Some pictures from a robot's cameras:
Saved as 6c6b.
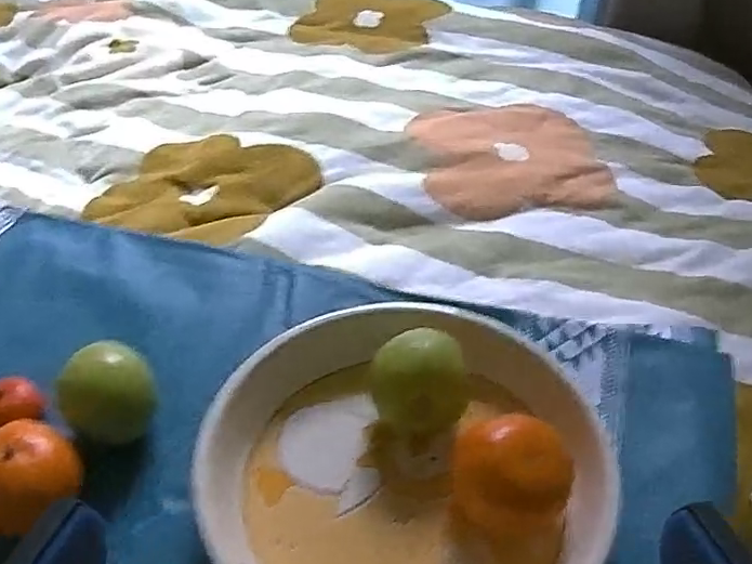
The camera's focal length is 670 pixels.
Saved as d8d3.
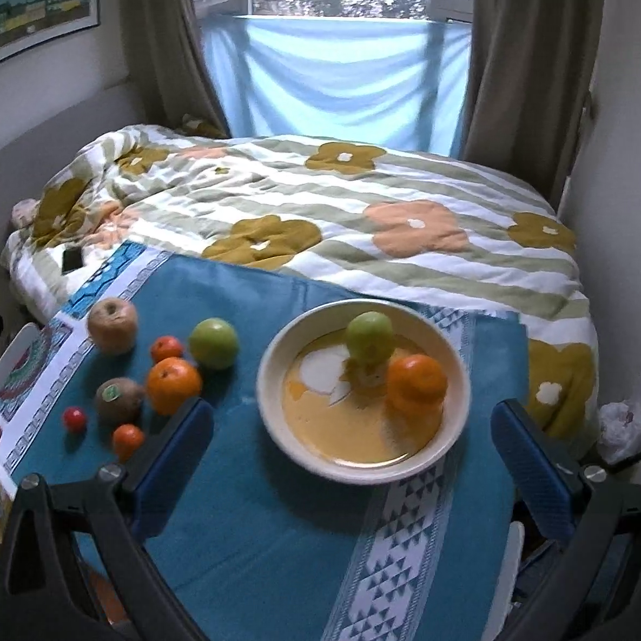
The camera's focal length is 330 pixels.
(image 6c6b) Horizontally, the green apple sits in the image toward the left.
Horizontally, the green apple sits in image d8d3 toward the left.
